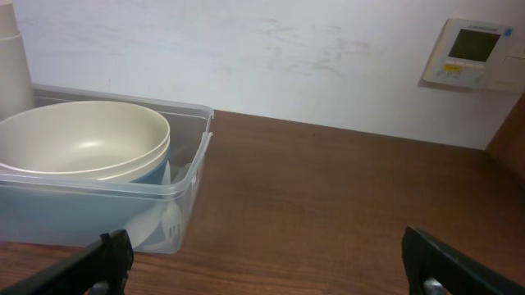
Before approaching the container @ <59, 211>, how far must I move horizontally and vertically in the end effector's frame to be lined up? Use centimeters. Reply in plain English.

You'd move 17.7 cm to the left and 7.7 cm down.

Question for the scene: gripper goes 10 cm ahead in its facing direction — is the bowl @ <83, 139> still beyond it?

Yes.

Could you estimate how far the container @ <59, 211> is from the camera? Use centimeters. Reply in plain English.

Approximately 23.2 cm.

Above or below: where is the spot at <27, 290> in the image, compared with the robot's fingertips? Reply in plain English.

The spot at <27, 290> appears below the robot's fingertips in the image.

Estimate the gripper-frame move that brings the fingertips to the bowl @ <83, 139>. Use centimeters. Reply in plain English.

Using the gripper's own axes, the move from the fingertips to the bowl @ <83, 139> is 23.6 cm to the left, 6.6 cm down and 24.8 cm forward.

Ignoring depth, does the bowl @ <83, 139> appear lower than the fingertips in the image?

No.

